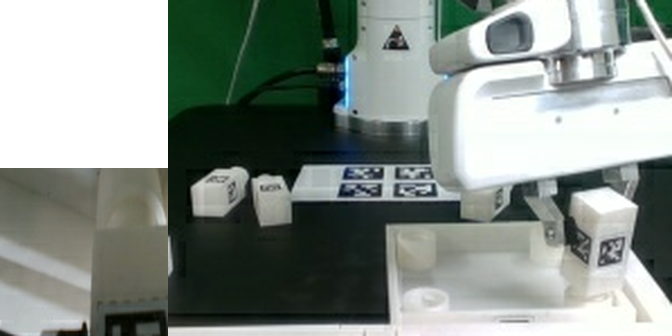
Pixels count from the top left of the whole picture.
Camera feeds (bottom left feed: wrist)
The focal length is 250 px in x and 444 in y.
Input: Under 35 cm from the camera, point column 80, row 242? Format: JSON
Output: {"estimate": true}
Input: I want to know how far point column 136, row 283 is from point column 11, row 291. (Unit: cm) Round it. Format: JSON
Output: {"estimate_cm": 8}
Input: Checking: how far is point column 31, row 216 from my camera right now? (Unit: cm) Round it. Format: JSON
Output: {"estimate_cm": 14}
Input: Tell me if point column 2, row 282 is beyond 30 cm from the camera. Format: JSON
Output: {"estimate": false}
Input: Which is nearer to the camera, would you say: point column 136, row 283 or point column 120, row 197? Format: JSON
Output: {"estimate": "point column 136, row 283"}
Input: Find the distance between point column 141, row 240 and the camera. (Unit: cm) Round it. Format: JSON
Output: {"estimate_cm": 8}
